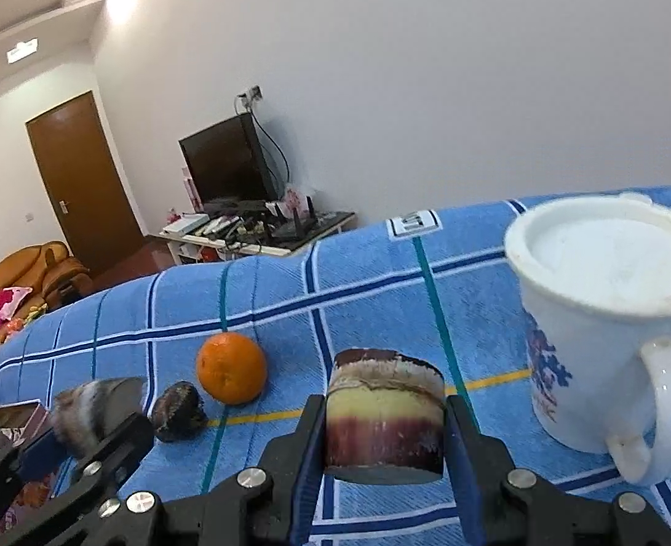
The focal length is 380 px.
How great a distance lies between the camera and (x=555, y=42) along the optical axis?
0.726 meters

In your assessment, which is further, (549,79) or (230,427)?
(549,79)

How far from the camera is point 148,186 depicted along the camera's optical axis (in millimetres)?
3350

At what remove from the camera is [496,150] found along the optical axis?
3.355 feet

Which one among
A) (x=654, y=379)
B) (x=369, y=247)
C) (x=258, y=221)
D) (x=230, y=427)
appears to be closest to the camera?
(x=654, y=379)

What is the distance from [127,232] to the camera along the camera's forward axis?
3.979 metres

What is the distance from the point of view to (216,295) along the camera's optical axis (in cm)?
28.9

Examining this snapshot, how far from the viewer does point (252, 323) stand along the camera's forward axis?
0.267 metres

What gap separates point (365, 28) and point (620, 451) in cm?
135.1

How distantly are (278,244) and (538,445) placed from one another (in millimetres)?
1361

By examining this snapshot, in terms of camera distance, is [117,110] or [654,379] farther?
[117,110]

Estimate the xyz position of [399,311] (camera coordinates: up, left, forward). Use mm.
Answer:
(-24, -41, 238)

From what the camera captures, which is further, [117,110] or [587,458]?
[117,110]

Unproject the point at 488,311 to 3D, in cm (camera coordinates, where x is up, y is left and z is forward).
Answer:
(-2.3, -9.5, 22.1)

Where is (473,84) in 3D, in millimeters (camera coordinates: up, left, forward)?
(568, -384, 962)

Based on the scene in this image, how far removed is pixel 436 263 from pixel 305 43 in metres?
1.414

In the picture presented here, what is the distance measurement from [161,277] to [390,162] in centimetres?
114.2

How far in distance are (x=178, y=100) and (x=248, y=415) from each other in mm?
2538

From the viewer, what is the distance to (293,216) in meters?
1.593

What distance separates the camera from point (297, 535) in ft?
0.198

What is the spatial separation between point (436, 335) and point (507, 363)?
0.157 feet

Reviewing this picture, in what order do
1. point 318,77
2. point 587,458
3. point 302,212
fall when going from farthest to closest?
point 302,212 > point 318,77 > point 587,458

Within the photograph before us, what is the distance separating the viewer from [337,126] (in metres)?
1.416
